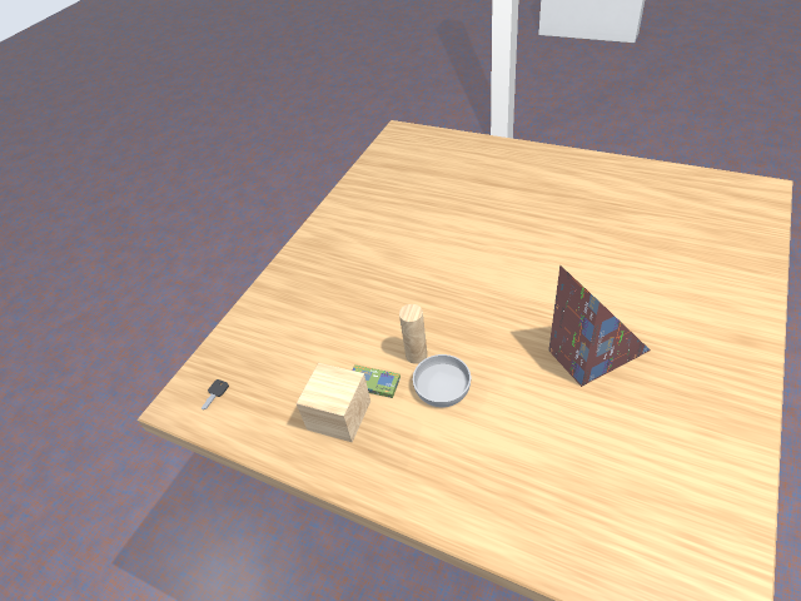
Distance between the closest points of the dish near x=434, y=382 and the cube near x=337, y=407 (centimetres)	5 cm
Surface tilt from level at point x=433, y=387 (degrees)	0°
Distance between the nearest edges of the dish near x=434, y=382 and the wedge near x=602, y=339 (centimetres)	11 cm
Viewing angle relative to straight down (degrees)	44°
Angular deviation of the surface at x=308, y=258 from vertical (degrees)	90°
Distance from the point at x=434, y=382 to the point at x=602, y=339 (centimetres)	21 cm
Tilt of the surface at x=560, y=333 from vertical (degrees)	0°
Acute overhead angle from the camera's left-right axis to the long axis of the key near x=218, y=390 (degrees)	65°
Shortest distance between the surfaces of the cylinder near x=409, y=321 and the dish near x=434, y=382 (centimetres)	1 cm
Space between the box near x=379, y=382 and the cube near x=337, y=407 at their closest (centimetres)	1 cm
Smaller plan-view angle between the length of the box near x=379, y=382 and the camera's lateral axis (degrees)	18°
